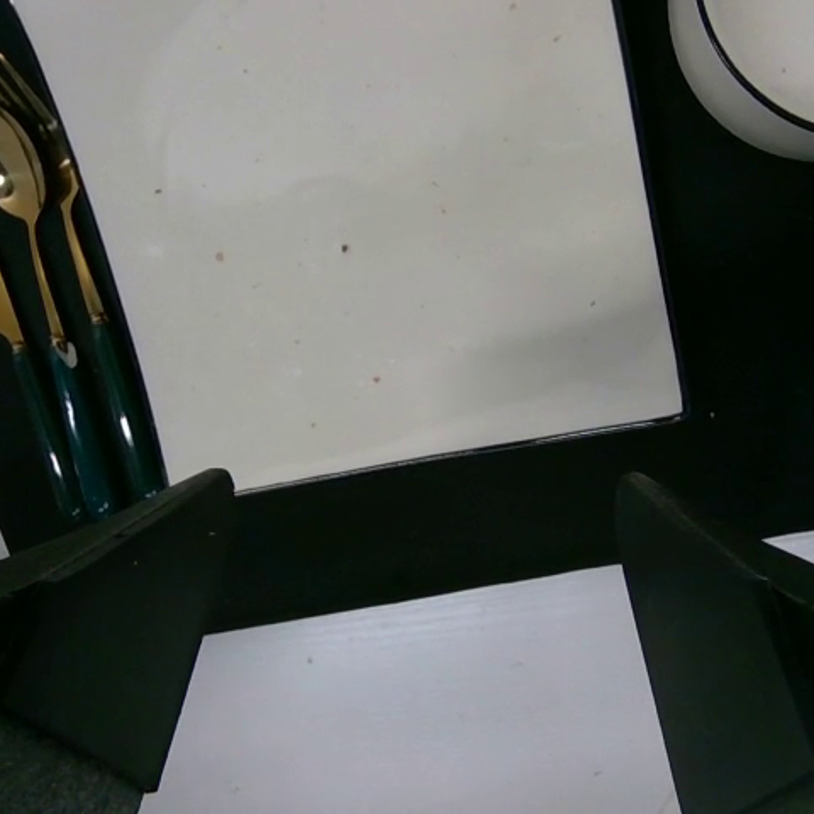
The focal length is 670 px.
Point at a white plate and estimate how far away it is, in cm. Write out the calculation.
Pixel: (370, 207)
Edges: (107, 249), (638, 158)
Apparent size = √((638 − 107)² + (249 − 158)²) = 539 px
Real size ≈ 20.9 cm
Distance from the camera = focal length × real size / apparent size = 670 × 20.9 / 539 = 26.0 cm
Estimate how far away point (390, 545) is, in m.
0.283
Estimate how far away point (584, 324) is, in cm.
23.9
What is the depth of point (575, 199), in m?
0.233
